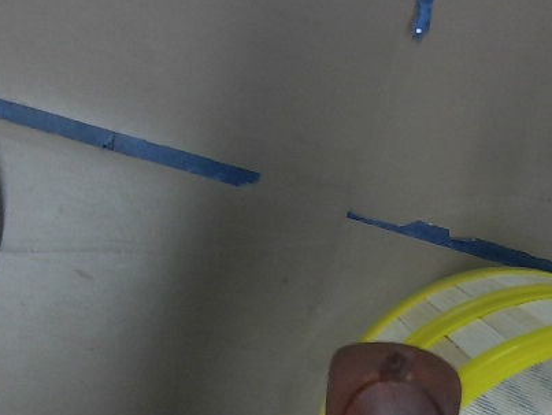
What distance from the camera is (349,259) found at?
35.0 centimetres

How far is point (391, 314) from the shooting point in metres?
0.346

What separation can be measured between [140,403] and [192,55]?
18.9cm

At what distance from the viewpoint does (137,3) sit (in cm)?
33.8

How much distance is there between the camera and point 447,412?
14.5 cm

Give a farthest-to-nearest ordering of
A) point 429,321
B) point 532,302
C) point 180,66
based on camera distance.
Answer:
point 180,66 → point 429,321 → point 532,302

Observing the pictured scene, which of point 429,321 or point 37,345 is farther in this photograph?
point 37,345

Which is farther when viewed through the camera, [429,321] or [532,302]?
[429,321]

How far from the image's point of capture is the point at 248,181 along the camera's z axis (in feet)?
1.134

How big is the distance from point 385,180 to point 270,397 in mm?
138

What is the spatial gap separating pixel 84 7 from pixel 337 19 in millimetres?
128

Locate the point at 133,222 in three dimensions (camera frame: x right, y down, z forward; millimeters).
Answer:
(-75, 8, 345)

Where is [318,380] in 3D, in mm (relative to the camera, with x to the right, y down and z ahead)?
(24, 98, 355)

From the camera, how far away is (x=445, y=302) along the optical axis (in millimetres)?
326

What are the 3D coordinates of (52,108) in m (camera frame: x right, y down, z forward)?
(-0.113, -0.050, 0.340)

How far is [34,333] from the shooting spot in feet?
1.139

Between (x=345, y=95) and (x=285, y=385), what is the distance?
0.539ft

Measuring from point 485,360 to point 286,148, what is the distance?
160 millimetres

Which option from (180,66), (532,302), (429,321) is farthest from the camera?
(180,66)

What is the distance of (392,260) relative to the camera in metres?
0.351

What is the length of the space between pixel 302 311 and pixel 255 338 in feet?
0.098

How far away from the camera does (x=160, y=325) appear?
1.147 feet

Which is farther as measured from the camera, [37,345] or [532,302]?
[37,345]
